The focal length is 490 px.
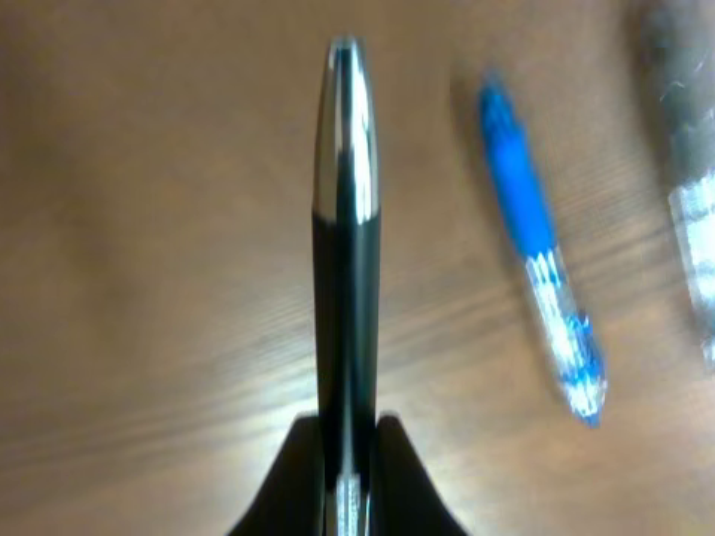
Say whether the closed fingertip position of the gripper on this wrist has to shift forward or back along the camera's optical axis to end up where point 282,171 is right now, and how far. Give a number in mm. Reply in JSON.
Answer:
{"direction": "forward", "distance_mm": 60}

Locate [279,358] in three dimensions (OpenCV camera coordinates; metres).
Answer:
(-0.031, 0.036, 0.194)

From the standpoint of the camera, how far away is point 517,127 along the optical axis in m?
0.138

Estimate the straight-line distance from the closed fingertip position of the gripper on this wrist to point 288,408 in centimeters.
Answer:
11.8

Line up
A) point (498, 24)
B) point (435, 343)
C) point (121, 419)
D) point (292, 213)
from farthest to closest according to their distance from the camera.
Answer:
point (121, 419) > point (435, 343) > point (292, 213) > point (498, 24)

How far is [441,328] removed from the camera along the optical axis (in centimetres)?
18.3

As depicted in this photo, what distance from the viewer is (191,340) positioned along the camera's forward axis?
191mm

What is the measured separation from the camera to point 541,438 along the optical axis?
209 mm

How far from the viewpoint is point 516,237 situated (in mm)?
155

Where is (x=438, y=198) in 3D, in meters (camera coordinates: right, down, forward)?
(0.026, -0.022, 0.158)

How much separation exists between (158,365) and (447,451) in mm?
131

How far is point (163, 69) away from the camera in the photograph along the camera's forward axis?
0.465 ft

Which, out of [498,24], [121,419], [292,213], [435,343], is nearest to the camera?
[498,24]

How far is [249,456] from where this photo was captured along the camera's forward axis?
0.223m

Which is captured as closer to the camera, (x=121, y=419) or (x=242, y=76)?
(x=242, y=76)

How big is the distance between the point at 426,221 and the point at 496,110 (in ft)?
0.136

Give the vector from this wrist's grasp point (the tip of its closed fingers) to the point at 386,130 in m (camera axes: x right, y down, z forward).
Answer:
(0.010, -0.076, 0.052)

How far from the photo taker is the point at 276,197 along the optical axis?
0.160 m

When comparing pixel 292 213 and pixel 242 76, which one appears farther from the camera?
pixel 292 213

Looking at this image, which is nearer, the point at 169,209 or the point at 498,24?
the point at 498,24

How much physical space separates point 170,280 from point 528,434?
0.160m

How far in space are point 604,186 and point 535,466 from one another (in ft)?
0.438

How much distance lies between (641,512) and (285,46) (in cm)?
25.8

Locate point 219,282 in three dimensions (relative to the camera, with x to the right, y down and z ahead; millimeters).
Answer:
(-50, 5, 177)

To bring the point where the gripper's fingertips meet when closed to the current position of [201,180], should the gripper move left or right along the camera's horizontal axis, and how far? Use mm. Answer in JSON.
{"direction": "left", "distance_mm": 50}

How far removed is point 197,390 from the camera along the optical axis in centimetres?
20.4

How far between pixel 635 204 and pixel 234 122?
130 millimetres
